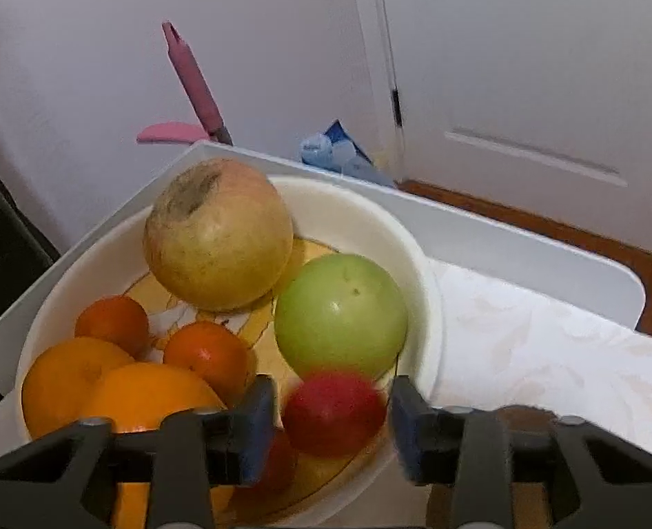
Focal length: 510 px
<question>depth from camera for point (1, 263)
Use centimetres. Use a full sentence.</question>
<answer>Relative to the camera, point (1, 263) sits at a depth of 51.1cm.</answer>
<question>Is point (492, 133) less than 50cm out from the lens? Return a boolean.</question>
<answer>False</answer>
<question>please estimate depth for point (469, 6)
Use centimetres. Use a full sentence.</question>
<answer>The estimated depth of point (469, 6) from the camera is 100.5cm.</answer>
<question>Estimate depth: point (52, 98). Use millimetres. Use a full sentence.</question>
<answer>The range from the camera to point (52, 98) is 658mm.</answer>
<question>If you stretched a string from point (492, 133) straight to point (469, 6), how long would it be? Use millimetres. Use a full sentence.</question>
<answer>In the real scene, point (492, 133) and point (469, 6) are separated by 342mm, point to point.</answer>
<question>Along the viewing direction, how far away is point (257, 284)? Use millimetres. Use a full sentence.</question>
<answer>In camera coordinates, point (257, 284) has a depth of 234mm.</answer>
